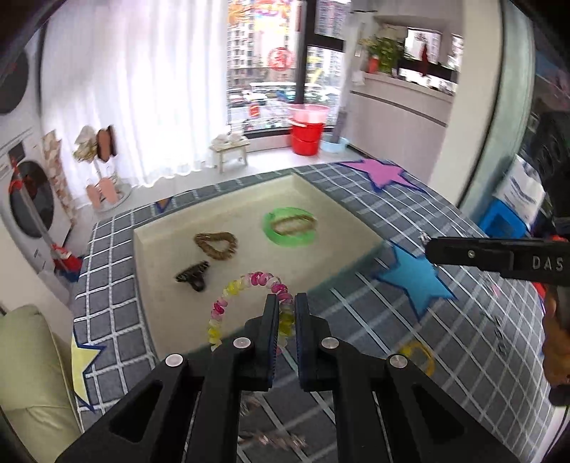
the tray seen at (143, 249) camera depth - 0.267 m
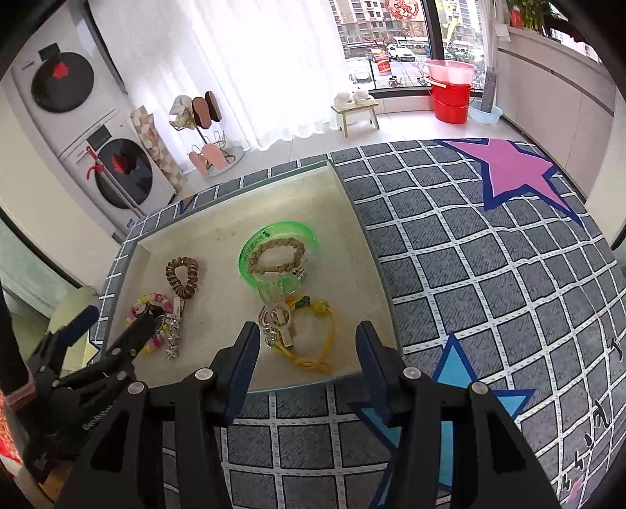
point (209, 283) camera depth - 0.230 m
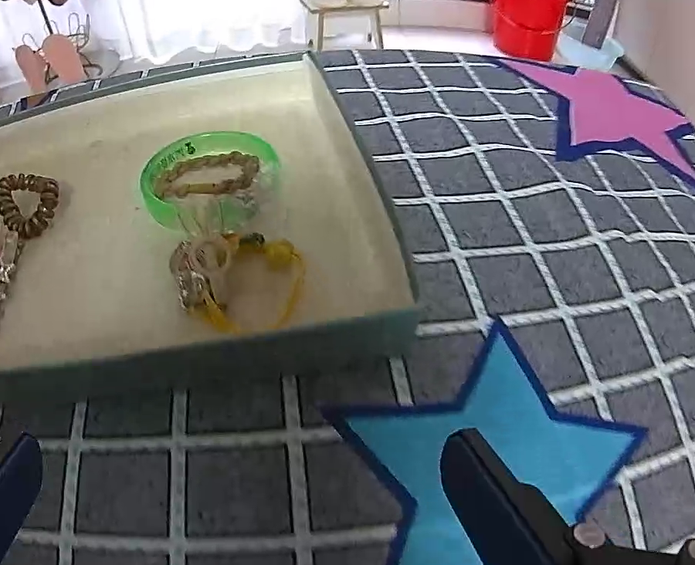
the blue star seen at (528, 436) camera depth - 0.168 m
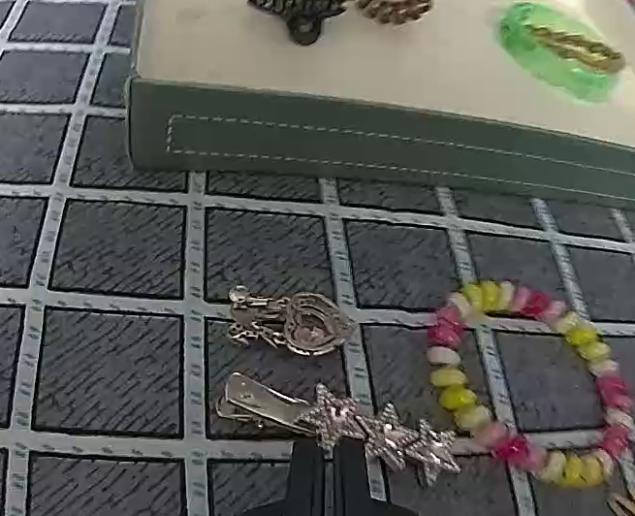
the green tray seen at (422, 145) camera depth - 0.189 m
